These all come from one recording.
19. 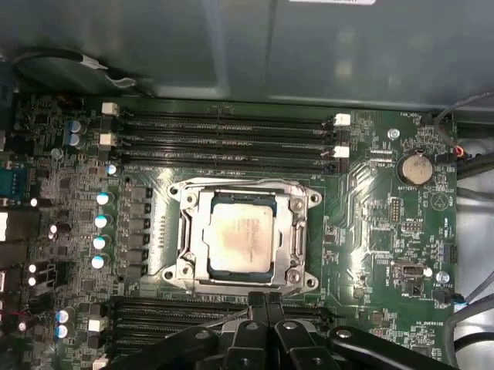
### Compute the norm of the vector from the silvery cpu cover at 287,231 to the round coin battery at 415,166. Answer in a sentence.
Measured point to point, the silvery cpu cover at 287,231 and the round coin battery at 415,166 are 9.5 cm apart.

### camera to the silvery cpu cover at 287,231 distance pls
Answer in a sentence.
The z-distance from the camera to the silvery cpu cover at 287,231 is 19.6 cm.

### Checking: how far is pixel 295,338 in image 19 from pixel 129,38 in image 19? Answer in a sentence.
The estimated distance from pixel 129,38 in image 19 to pixel 295,338 in image 19 is 14.7 cm.

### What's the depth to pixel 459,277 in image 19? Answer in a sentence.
The picture puts pixel 459,277 in image 19 at a depth of 21.5 cm.

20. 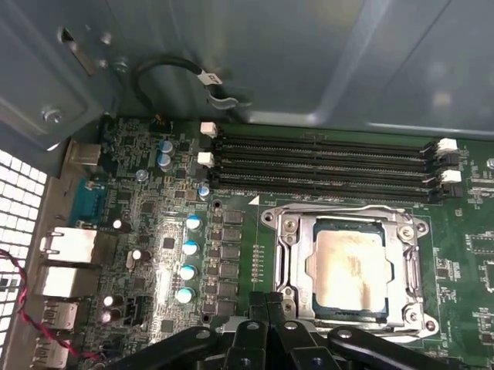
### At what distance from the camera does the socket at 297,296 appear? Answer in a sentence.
The socket at 297,296 appears at a camera distance of 17.0 cm.

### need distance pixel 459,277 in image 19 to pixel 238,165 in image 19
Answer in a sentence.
distance from pixel 459,277 in image 19 to pixel 238,165 in image 19 is roughly 17.5 cm

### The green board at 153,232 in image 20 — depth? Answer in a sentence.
The range from the camera to the green board at 153,232 in image 20 is 18.5 cm.

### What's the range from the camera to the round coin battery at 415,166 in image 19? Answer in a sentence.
The camera is separated from the round coin battery at 415,166 in image 19 by 20.0 cm.

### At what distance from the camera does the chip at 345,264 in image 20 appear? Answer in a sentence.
From the lens, the chip at 345,264 in image 20 is about 17.3 cm away.

